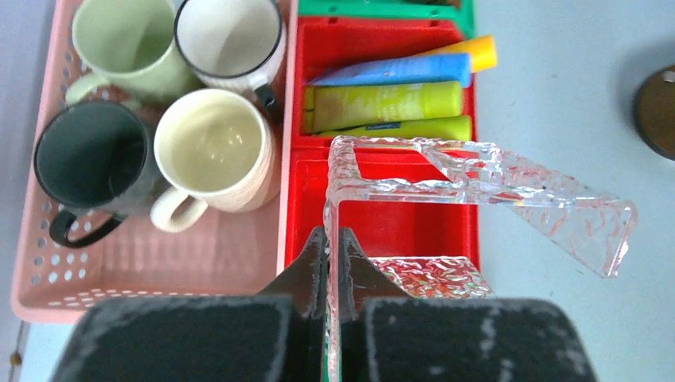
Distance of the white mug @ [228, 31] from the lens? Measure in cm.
Approximately 30.5 cm.
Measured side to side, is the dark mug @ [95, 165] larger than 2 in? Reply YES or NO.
YES
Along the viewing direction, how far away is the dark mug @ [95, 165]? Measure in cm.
It's 32.2 cm away.
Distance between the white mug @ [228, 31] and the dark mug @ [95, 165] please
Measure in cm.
That's roughly 17.9 cm.
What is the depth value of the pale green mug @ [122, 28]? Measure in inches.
12.3 in, roughly.
